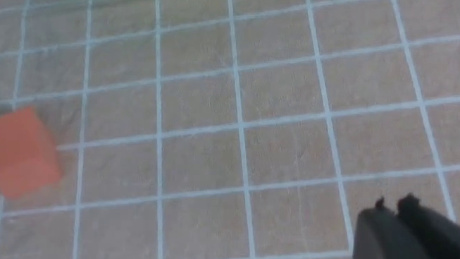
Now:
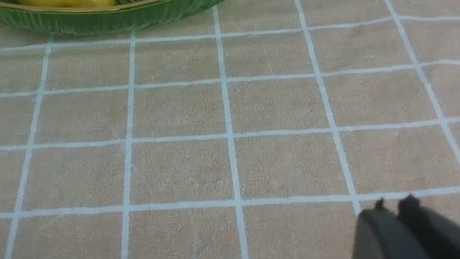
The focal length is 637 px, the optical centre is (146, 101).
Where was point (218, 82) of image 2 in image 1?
[305, 8]
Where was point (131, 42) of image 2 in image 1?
out of view
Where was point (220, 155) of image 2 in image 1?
[311, 75]
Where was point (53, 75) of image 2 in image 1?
[165, 14]
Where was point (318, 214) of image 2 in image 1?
[392, 119]
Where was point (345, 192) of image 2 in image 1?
[414, 99]
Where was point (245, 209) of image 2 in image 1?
[333, 119]
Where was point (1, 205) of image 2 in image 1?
[146, 128]
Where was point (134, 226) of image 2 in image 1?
[248, 139]
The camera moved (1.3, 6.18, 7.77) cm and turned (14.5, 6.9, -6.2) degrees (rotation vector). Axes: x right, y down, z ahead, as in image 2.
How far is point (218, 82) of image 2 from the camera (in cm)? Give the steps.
In image 1: (305, 8)
Lens distortion: small
Corrected for the turn = (305, 8) rotated by (-14.5, -6.9, 6.2) degrees = (225, 183)
Disparity in y = 183 - 82 = 101 px
Pixels from centre = 183 - 101 = 82 px
Depth = (focal length · move down - pixels from centre · move ahead) / disparity = (637 · 6.18 - 82 · 7.77) / 101 = (3936.66 - 637.14) / 101 = 3299.52 / 101 = 32.7 cm
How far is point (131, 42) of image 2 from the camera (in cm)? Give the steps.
In image 1: out of view, so can't triangulate
Estimated depth ≈ 35.8 cm
